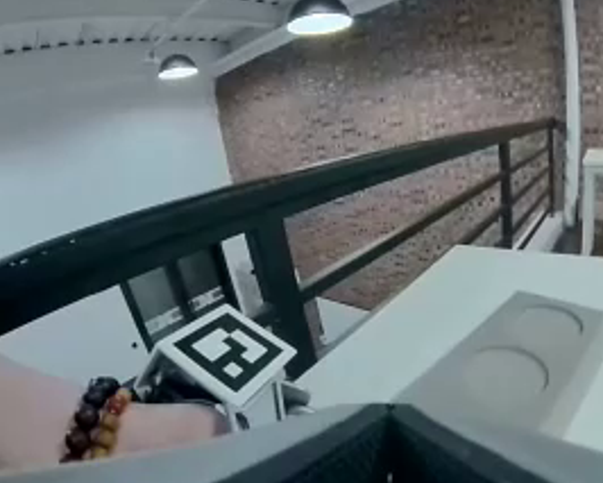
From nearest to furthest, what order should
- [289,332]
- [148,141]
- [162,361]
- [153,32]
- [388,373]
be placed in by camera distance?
1. [162,361]
2. [388,373]
3. [289,332]
4. [153,32]
5. [148,141]

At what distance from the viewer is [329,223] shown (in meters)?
4.837

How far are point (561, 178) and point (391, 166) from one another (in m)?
2.643

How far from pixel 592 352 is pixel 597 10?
3.249 meters

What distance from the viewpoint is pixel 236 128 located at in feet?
19.525

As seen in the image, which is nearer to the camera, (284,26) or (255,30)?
(284,26)

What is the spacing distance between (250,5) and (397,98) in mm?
2401

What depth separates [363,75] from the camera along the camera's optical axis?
12.202 feet

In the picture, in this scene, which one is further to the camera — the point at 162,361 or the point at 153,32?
the point at 153,32

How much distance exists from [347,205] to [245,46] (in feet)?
9.068

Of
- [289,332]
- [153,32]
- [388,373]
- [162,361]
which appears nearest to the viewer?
[162,361]

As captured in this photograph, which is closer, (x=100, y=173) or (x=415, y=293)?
(x=415, y=293)

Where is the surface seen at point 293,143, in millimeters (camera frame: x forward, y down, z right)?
(4967, -1412, -145)

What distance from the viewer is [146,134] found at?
5.301 metres

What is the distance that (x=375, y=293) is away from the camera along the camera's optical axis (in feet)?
15.118

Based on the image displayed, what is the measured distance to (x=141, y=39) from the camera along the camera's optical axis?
4823 mm

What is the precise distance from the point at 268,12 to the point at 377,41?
5.868 ft

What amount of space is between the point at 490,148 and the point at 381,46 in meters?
1.682

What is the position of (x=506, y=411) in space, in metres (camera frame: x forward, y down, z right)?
(0.209, 0.130, 0.146)

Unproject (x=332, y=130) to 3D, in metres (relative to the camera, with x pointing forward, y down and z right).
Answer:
(4.338, -1.439, 0.360)

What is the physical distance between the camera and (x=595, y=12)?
179.3cm

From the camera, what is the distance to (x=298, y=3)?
7.526 ft

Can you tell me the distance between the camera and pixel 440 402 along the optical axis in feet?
0.788
